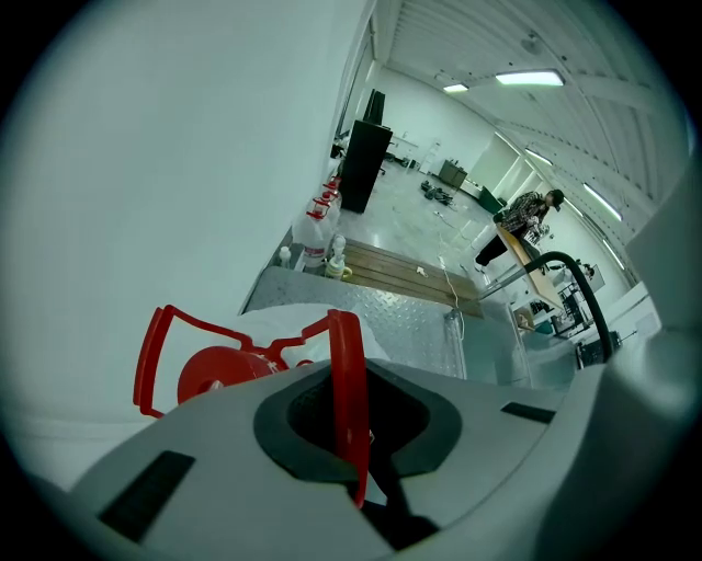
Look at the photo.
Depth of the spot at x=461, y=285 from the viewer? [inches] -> About 68.3in.
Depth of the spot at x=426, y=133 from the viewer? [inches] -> About 153.8in.
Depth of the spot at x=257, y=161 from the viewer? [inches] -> About 17.7in.
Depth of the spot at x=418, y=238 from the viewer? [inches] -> About 88.2in.
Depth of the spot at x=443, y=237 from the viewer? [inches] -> About 99.0in.
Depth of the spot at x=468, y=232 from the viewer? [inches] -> About 118.9in.
